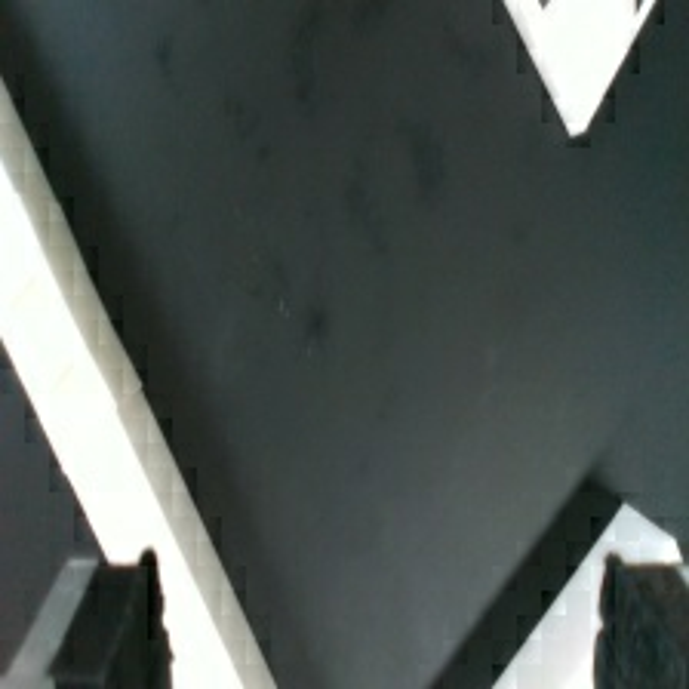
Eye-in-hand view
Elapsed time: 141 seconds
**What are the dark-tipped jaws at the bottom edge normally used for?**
Gripping and holding objects

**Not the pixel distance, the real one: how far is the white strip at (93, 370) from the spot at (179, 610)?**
5.4 cm

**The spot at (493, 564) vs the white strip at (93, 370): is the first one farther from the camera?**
yes

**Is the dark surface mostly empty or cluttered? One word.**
Empty

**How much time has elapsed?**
141 seconds

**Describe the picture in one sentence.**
A blurry close view of a dark grey surface with a long white strip on the left, white pieces at the upper and lower right, and dark gripper tips at the bottom corners.

